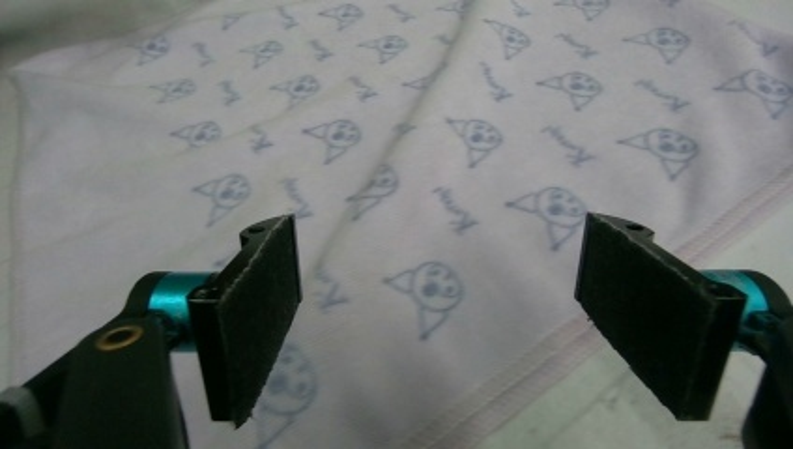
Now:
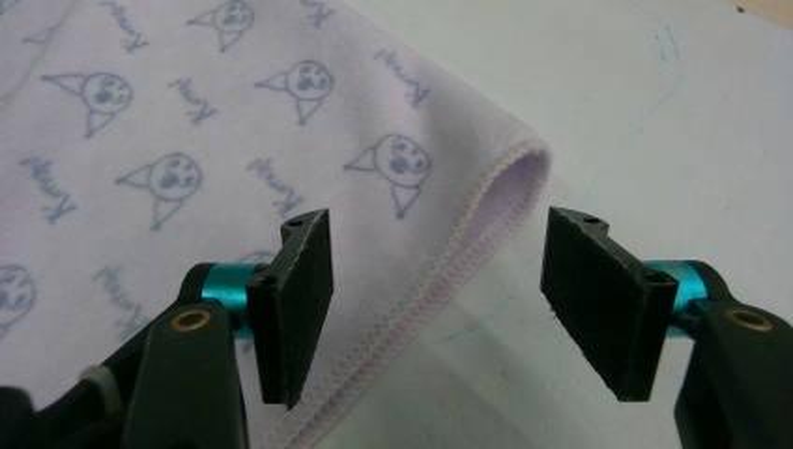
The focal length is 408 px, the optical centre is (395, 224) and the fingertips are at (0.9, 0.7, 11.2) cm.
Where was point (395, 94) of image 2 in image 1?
[750, 47]
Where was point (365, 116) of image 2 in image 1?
[726, 58]
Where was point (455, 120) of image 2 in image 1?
out of view
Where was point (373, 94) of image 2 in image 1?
[732, 45]
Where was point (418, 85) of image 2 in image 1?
[765, 44]
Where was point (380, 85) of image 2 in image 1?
[739, 39]
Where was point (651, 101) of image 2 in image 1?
out of view
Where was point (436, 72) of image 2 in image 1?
[782, 36]
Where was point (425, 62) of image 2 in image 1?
[769, 31]
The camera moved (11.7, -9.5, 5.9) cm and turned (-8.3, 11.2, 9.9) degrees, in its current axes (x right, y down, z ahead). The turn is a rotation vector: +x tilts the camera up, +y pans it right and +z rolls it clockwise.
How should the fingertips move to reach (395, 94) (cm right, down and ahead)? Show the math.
In image 1: (750, 47)
Lens distortion: small
With the camera's turn undone = (750, 47) rotated by (8.3, -11.2, -9.9) degrees = (614, -49)
Parallax in x = 614 - 395 = 219 px
Pixels from centre = 614 - 395 = 219 px
Depth = (focal length · move right - pixels from centre · move ahead) / parallax = (408 · 11.7 - 219 · 5.9) / 219 = (4773.6 - 1292.1) / 219 = 3481.5 / 219 = 15.9 cm
Right of the camera = (x - centre x) · depth / focal length = (395 - 395) · 15.9 / 408 = 0.0 cm
Down from the camera = (y - centre y) · depth / focal length = (94 - 224) · 15.9 / 408 = -5.1 cm
Offset = (right, down, depth) - fingertips = (0.0, -5.1, 15.9) - (0.9, 0.7, 11.2) = (-0.9, -5.8, 4.7) cm
If I closed now, would that point be between the fingertips? no
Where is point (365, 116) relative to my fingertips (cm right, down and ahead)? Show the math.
In image 1: (726, 58)
Lens distortion: small
With the camera's turn undone = (726, 58) rotated by (8.3, -11.2, -9.9) degrees = (595, -37)
Parallax in x = 595 - 365 = 230 px
Pixels from centre = 595 - 395 = 200 px
Depth = (focal length · move right - pixels from centre · move ahead) / parallax = (408 · 11.7 - 200 · 5.9) / 230 = (4773.6 - 1180) / 230 = 3593.6 / 230 = 15.6 cm
Right of the camera = (x - centre x) · depth / focal length = (365 - 395) · 15.6 / 408 = -1.1 cm
Down from the camera = (y - centre y) · depth / focal length = (116 - 224) · 15.6 / 408 = -4.1 cm
Offset = (right, down, depth) - fingertips = (-1.1, -4.1, 15.6) - (0.9, 0.7, 11.2) = (-2.0, -4.8, 4.4) cm
If I closed now, would that point be between the fingertips? no
